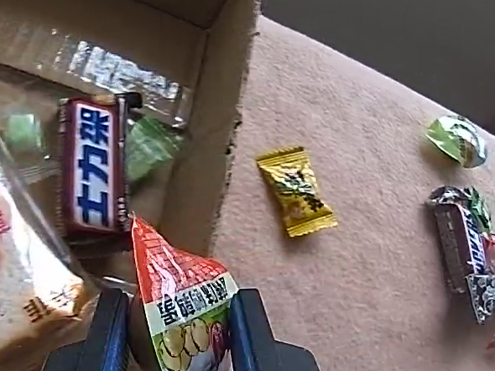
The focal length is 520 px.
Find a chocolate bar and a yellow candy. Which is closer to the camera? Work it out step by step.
Chocolate bar: pixel (93, 169), depth ≈ 20.4 cm
Yellow candy: pixel (294, 191), depth ≈ 25.6 cm
Compare the depths: 20.4 < 25.6
Closer to the camera: chocolate bar
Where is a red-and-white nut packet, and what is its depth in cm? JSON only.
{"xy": [183, 316], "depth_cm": 10.6}
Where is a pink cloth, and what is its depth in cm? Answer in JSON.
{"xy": [378, 355], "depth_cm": 24.0}
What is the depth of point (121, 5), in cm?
27.8
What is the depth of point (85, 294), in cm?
16.7
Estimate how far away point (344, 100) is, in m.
0.311
